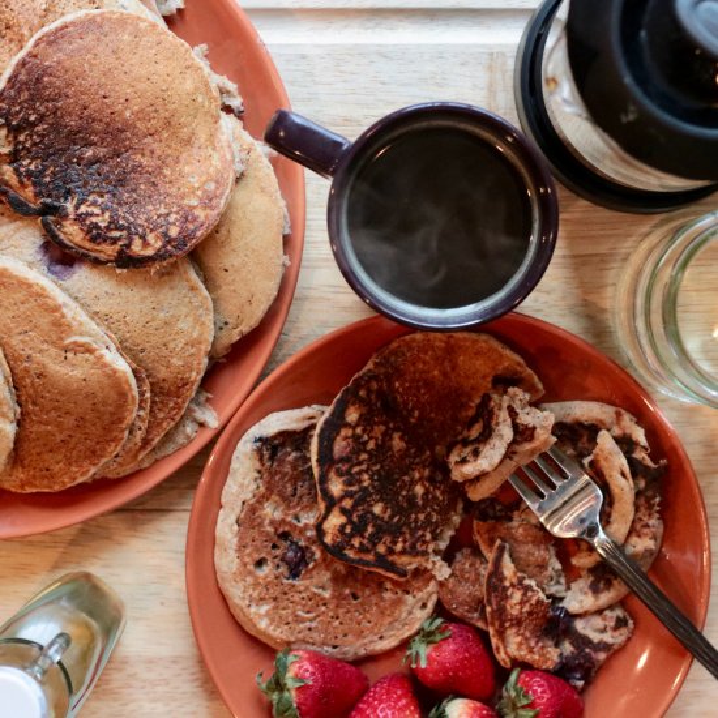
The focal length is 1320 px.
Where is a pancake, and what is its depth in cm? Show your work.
Pixel: (295, 558)
Opposite edges: (235, 451), (363, 654)
Apparent size = sqrt((363 - 235)**2 + (654 - 451)**2) = 240 px
Actual size ~ 10.6 cm
Depth = focal length * actual size / apparent size = 1320 * 10.6 / 240 = 58.3 cm
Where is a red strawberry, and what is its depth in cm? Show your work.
Pixel: (452, 659)
Opposite edges: (417, 635), (494, 689)
Apparent size = sqrt((494 - 417)**2 + (689 - 635)**2) = 94 px
Actual size ~ 4.0 cm
Depth = focal length * actual size / apparent size = 1320 * 4.0 / 94 = 56.2 cm
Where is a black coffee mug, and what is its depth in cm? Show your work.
Pixel: (432, 209)
Opposite edges: (270, 125), (545, 269)
Apparent size = sqrt((545 - 270)**2 + (269 - 125)**2) = 310 px
Actual size ~ 12.3 cm
Depth = focal length * actual size / apparent size = 1320 * 12.3 / 310 = 52.4 cm
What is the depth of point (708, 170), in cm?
47.9
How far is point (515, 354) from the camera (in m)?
0.570
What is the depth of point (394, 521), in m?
0.572
